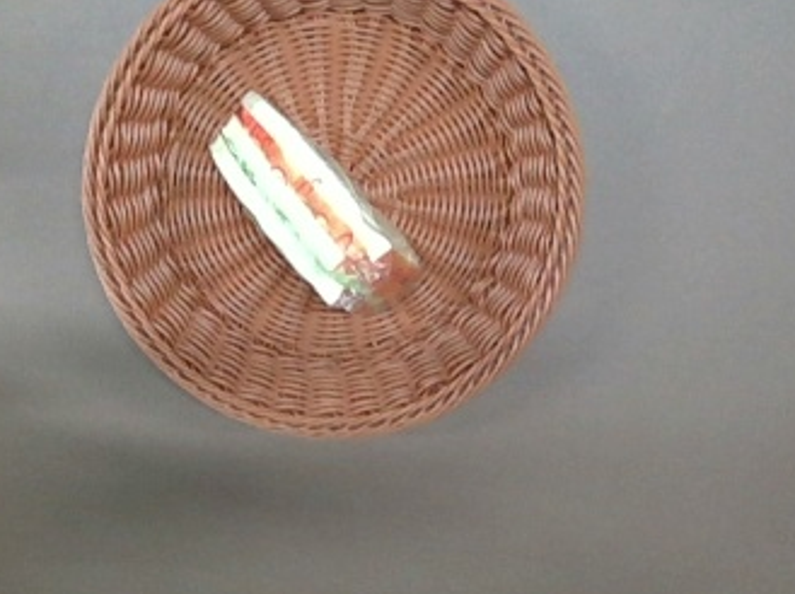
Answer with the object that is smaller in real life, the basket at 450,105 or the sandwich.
The sandwich
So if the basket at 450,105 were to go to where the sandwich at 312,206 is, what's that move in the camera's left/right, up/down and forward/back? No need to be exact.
Left: 81mm / down: 72mm / back: 72mm
